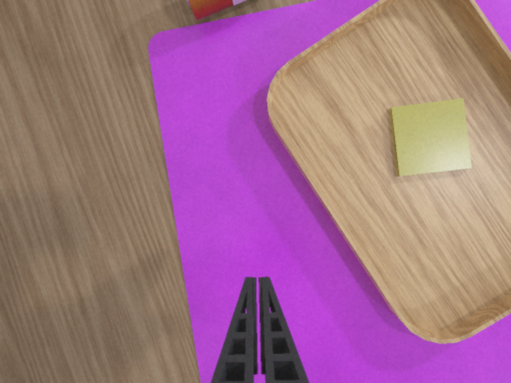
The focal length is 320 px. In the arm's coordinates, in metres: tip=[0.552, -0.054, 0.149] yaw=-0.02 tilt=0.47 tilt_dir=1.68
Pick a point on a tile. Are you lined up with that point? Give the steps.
Tile: pixel (430, 137)
Where the gripper would land: (266, 238)
Error right in the image ≈ 0.121 m
Error up in the image ≈ 0.072 m
Image right, in the arm's axes = (cos(yaw), sin(yaw)) = (cos(-0.02), sin(-0.02)) = (1.000, -0.020)
Image up, in the arm's axes = (-sin(yaw), cos(yaw)) = (0.020, 1.000)
Move = error right · image right + error up · image up = 0.121 · (1.000, -0.020) + 0.072 · (0.020, 1.000) = (0.122, 0.070) m
Target = tip + move = (0.552, -0.054) + (0.122, 0.070) = (0.674, 0.016) m
Distance to move = √(0.122² + 0.070²) = 0.141 m
Lined up (within 0.02 m)? 0.141 ≥ 0.02, so no
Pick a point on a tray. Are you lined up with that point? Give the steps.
Tray: pixel (351, 158)
Where the gripper would land: (266, 238)
Error right in the image ≈ 0.065 m
Error up in the image ≈ 0.059 m
Image right, in the arm's axes = (cos(yaw), sin(yaw)) = (cos(-0.02), sin(-0.02)) = (1.000, -0.020)
Image up, in the arm's axes = (-sin(yaw), cos(yaw)) = (0.020, 1.000)
Move = error right · image right + error up · image up = 0.065 · (1.000, -0.020) + 0.059 · (0.020, 1.000) = (0.066, 0.058) m
Target = tip + move = (0.552, -0.054) + (0.066, 0.058) = (0.618, 0.004) m
Distance to move = √(0.066² + 0.058²) = 0.088 m
Lined up (within 0.02 m)? 0.088 ≥ 0.02, so no
